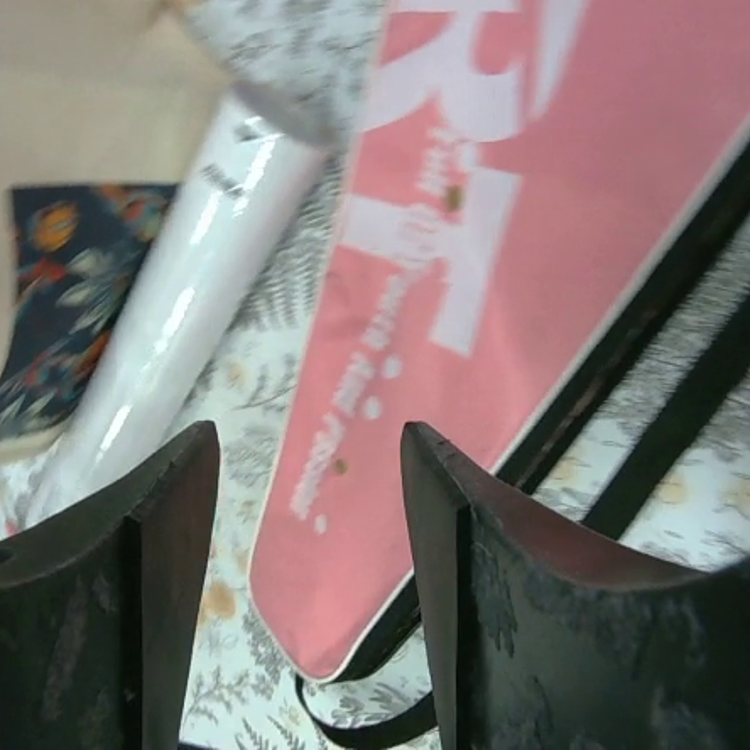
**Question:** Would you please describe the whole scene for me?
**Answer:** A pink, tapering case with white lettering and black edging lies on a white cloth printed with plants. To its left are a shiny white cylinder and a beige item with a dark floral section. Two dark gripper fingers reach in from the bottom of the view.

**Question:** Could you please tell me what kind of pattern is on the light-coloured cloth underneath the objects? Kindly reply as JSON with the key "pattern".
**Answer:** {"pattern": "botanical print with leaves and flowers"}

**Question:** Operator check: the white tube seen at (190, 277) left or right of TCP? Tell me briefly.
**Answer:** Left for the white tube seen at (190, 277).

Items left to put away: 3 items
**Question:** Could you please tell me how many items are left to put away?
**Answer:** There are 3 items left to put away.

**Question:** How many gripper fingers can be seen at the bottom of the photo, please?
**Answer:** There are two gripper fingers visible.

